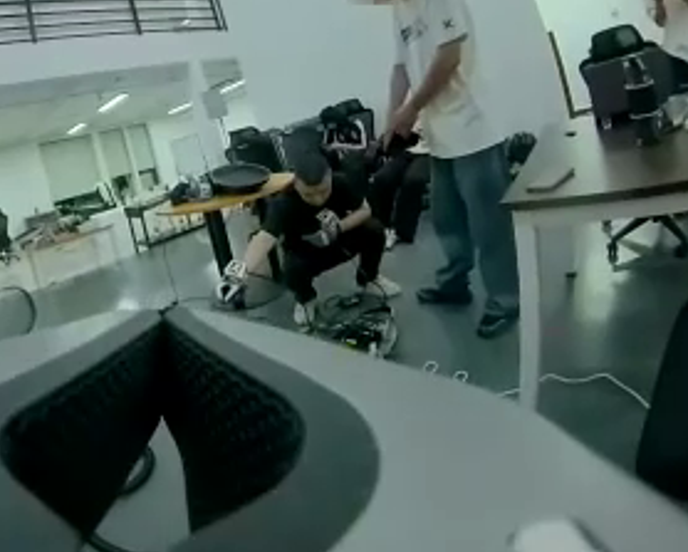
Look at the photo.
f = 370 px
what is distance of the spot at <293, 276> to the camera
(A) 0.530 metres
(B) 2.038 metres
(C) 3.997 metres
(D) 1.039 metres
B
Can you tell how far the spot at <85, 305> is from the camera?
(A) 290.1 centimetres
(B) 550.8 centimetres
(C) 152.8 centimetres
A
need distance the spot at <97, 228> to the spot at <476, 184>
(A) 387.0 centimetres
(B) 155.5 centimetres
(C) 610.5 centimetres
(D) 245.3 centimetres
A
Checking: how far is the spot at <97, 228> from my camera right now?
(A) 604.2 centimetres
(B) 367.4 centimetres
B
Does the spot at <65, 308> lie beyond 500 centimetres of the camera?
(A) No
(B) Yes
A
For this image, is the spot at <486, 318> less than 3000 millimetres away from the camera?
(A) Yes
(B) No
A
